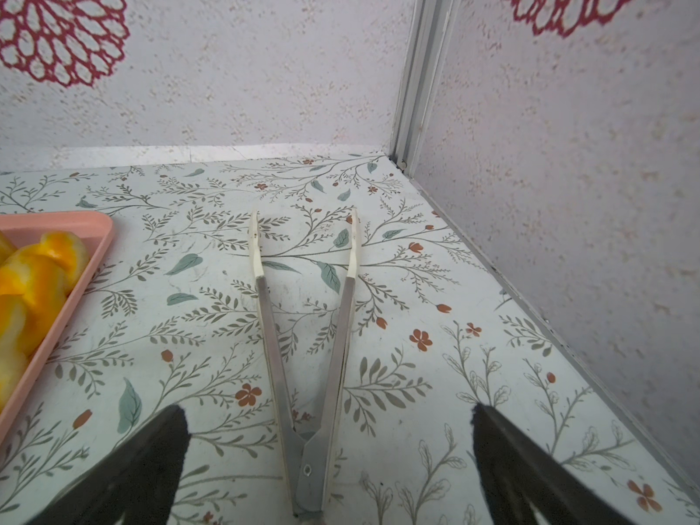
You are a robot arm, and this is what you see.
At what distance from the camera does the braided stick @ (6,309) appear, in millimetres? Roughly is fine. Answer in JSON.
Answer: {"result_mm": 165}
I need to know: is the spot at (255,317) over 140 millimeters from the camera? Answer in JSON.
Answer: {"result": true}
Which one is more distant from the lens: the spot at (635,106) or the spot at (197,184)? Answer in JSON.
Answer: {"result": "spot at (197,184)"}
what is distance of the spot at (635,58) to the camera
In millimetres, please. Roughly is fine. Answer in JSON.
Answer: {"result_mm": 226}
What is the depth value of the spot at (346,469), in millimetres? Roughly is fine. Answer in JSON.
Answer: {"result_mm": 163}
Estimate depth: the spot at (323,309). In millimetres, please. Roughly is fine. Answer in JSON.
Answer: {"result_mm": 237}
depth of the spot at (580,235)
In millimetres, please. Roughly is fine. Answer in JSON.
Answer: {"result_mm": 280}
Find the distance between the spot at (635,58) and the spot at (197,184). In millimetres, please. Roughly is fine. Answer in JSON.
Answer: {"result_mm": 421}
